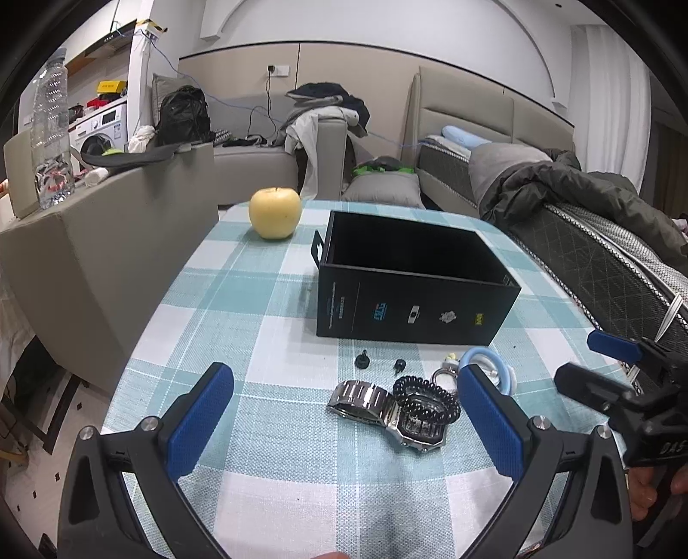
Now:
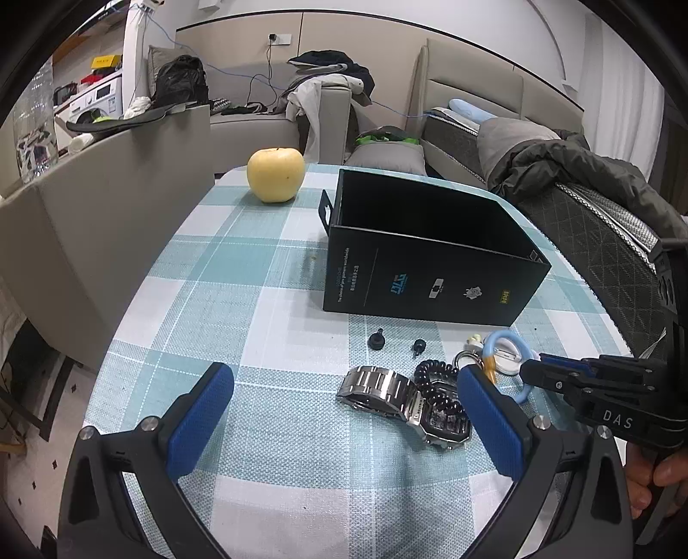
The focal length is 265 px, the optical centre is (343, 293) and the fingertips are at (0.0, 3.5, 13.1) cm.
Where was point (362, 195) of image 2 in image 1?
[350, 235]
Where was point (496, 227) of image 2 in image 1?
[474, 256]
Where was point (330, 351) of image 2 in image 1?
[322, 369]
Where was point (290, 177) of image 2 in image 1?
[287, 216]
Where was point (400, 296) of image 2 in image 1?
[382, 322]
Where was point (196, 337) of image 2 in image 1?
[207, 357]
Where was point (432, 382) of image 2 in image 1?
[409, 393]
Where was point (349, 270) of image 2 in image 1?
[337, 301]
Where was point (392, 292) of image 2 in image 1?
[375, 319]
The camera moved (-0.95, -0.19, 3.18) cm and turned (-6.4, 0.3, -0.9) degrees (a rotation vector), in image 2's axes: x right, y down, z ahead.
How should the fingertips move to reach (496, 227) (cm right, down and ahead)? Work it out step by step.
In image 1: (474, 256)
Lens distortion: too large to triangulate
Depth ≈ 23.6 cm
Right of the camera ≈ 15.9 cm
Down from the camera ≈ -6.9 cm
From the fingertips = (right, down, depth) - fingertips = (15.9, -6.9, 23.6) - (0.0, 3.5, 13.1) = (15.9, -10.4, 10.5) cm
Is that point where the fingertips would close? no
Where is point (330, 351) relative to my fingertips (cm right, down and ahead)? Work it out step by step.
In image 1: (322, 369)
Lens distortion: too large to triangulate
Depth ≈ 17.4 cm
Right of the camera = (x - centre x) · depth / focal length = (330 - 343) · 17.4 / 265 = -0.9 cm
Down from the camera = (y - centre y) · depth / focal length = (351 - 293) · 17.4 / 265 = 3.8 cm
From the fingertips = (right, down, depth) - fingertips = (-0.9, 3.8, 17.4) - (0.0, 3.5, 13.1) = (-0.9, 0.3, 4.3) cm
Is that point where the fingertips would close? no
